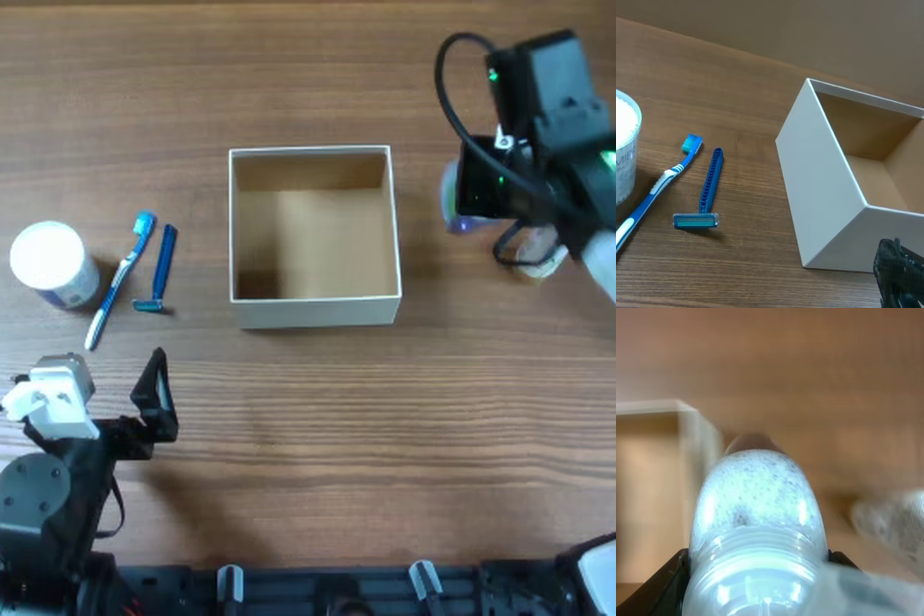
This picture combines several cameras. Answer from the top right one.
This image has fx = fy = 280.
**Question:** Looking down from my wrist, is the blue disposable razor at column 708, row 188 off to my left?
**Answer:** yes

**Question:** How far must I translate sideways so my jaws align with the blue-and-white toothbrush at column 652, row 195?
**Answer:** left by 8.6 cm

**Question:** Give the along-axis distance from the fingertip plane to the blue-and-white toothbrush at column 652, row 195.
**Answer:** about 14.9 cm

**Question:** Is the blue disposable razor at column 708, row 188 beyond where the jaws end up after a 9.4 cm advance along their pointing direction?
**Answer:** yes

